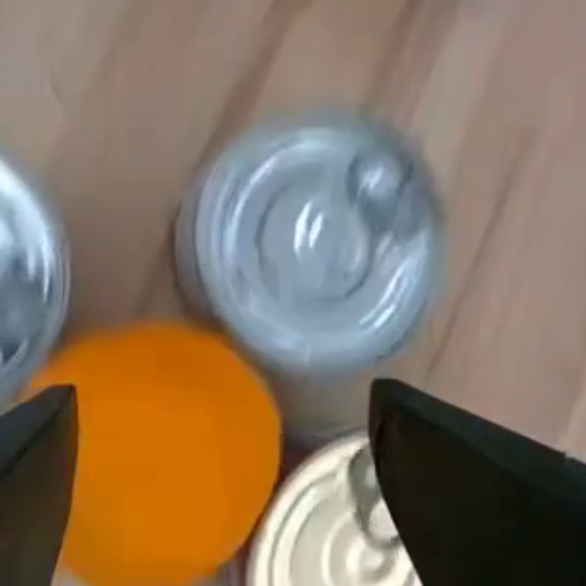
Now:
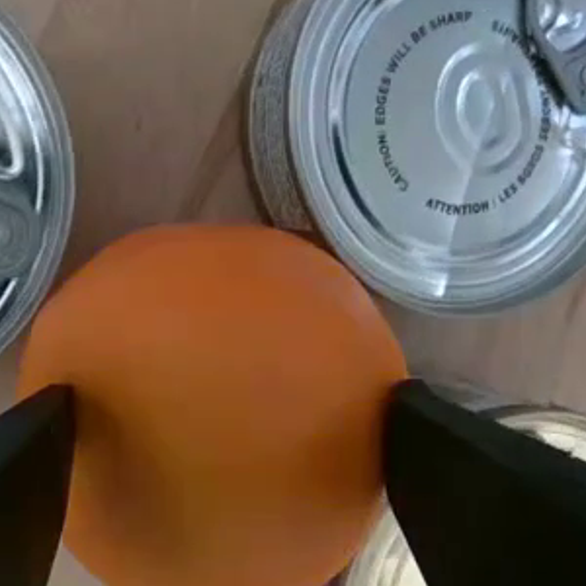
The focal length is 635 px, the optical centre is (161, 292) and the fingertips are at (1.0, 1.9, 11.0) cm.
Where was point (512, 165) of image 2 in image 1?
[354, 274]
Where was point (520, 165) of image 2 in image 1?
[359, 275]
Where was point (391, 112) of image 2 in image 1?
[266, 239]
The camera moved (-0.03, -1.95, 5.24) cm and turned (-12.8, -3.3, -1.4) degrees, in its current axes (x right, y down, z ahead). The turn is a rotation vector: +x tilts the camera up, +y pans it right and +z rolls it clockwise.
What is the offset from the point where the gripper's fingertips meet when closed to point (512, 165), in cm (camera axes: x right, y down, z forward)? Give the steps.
In image 1: (354, 274)
Lens distortion: small
Corrected for the turn = (354, 274) rotated by (12.8, 3.3, 1.4) degrees = (404, 132)
Disparity in x = 404 − 512 = -108 px
Pixels from centre = 404 − 161 = 243 px
Depth = (focal length × move right − pixels from centre × move ahead) / disparity = (635 × (-0.03) − 243 × 5.24) / (-108) = (-19.05 − 1273.32) / (-108) = -1292.37 / (-108) = 12.0 cm
Right of the camera = (x − centre x) × depth / focal length = (512 − 161) × 12.0 / 635 = 6.6 cm
Down from the camera = (y − centre y) × depth / focal length = (165 − 292) × 12.0 / 635 = -2.4 cm
Offset = (right, down, depth) − fingertips = (6.6, -2.4, 12.0) − (1.0, 1.9, 11.0) = (5.6, -4.3, 1.0) cm
Is that point where the fingertips would close? no
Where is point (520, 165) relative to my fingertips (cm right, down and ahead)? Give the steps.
In image 1: (359, 275)
Lens distortion: small
Corrected for the turn = (359, 275) rotated by (12.8, 3.3, 1.4) degrees = (409, 134)
Disparity in x = 409 − 520 = -111 px
Pixels from centre = 409 − 161 = 248 px
Depth = (focal length × move right − pixels from centre × move ahead) / disparity = (635 × (-0.03) − 248 × 5.24) / (-111) = (-19.05 − 1299.52) / (-111) = -1318.57 / (-111) = 11.9 cm
Right of the camera = (x − centre x) × depth / focal length = (520 − 161) × 11.9 / 635 = 6.7 cm
Down from the camera = (y − centre y) × depth / focal length = (165 − 292) × 11.9 / 635 = -2.4 cm
Offset = (right, down, depth) − fingertips = (6.7, -2.4, 11.9) − (1.0, 1.9, 11.0) = (5.7, -4.3, 0.9) cm
Is that point where the fingertips would close? no
